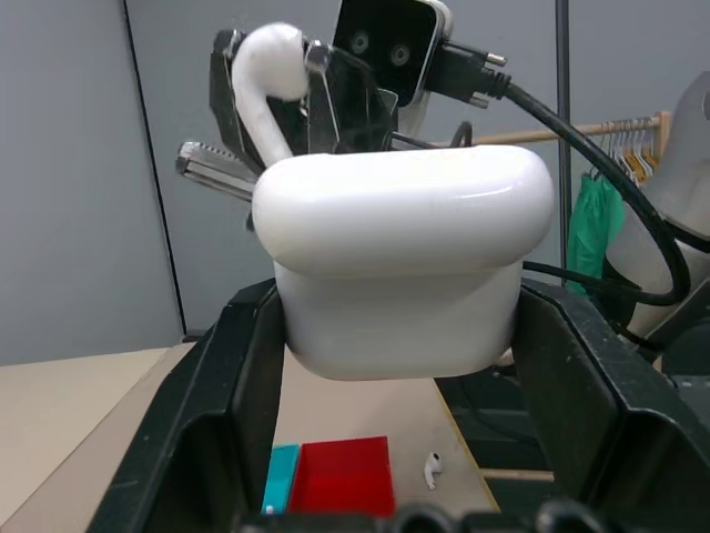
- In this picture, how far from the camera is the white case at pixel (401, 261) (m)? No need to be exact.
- 0.07 m
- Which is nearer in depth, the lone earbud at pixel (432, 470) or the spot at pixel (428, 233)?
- the spot at pixel (428, 233)
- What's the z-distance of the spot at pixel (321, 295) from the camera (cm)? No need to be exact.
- 9 cm
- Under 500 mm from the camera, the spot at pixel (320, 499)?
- yes
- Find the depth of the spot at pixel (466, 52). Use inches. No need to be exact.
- 7 in
